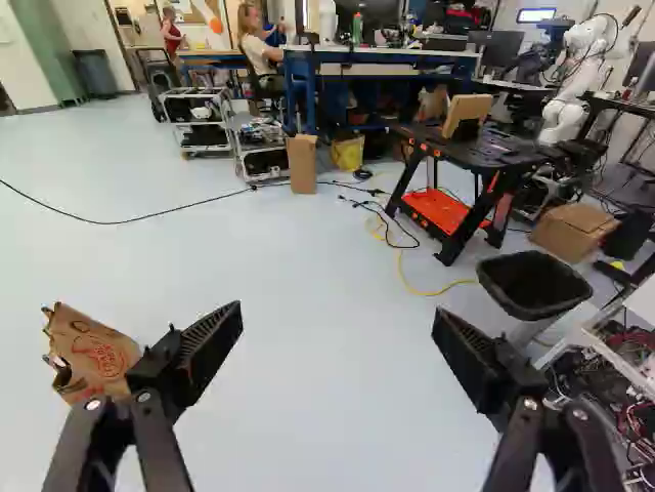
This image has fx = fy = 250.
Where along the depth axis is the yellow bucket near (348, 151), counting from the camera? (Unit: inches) Approximately 101.1 inches.
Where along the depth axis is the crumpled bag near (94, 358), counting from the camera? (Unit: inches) Approximately 32.6 inches.
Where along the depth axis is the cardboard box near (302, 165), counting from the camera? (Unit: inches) Approximately 84.9 inches.
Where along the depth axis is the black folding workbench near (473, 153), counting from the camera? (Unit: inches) Approximately 51.3 inches.
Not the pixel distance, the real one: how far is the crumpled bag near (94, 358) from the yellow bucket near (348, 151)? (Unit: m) Approximately 2.466 metres.
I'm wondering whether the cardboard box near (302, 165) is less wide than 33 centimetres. Yes.
